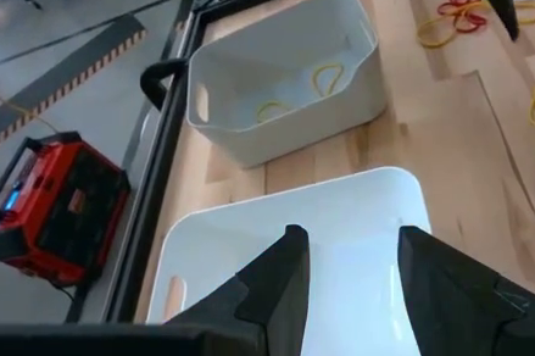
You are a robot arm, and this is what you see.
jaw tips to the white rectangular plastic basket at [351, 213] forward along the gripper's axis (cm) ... 17.8
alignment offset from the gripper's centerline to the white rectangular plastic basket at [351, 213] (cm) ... right by 1.4 / down by 7.7
